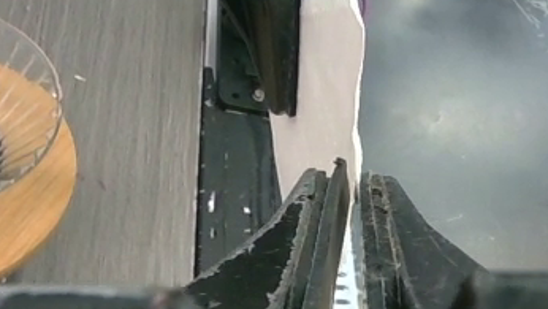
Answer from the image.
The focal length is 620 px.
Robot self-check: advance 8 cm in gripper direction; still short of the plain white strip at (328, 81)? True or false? false
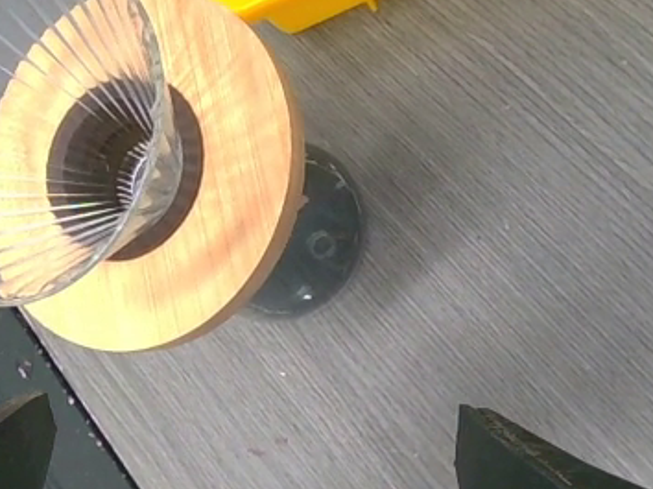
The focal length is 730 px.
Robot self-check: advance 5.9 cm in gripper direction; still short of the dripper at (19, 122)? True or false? true
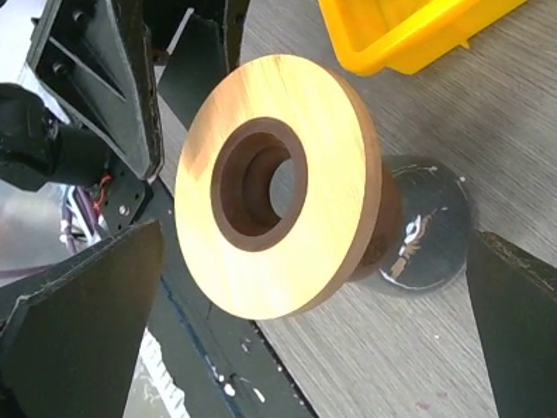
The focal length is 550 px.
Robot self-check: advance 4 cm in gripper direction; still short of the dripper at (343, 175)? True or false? true
